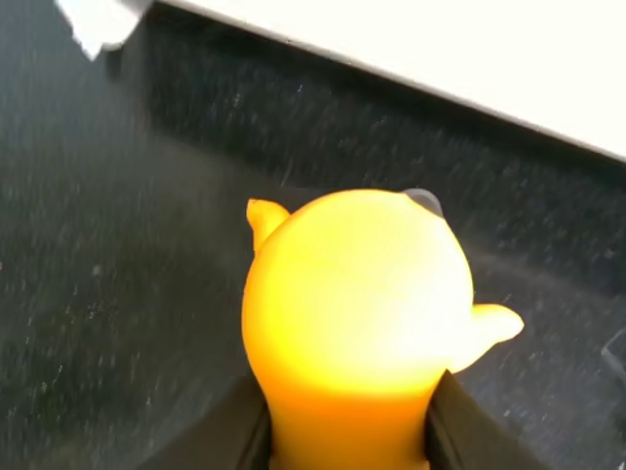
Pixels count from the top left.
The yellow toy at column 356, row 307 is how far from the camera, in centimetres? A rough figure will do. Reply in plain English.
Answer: Maybe 7cm.
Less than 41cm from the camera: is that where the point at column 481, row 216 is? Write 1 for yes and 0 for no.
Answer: 1
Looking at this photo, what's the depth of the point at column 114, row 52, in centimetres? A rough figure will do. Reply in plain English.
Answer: 30cm, roughly.
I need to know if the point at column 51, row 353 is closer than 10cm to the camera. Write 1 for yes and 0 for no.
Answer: 0
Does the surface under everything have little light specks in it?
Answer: Yes, the surface is flecked with small light specks.
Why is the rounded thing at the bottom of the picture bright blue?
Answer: It isn't blue; the rounded thing is bright yellow, shading to orange lower down.
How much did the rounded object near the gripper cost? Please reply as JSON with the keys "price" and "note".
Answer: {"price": null, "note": "The photo doesn't show what it cost, so I can't tell."}
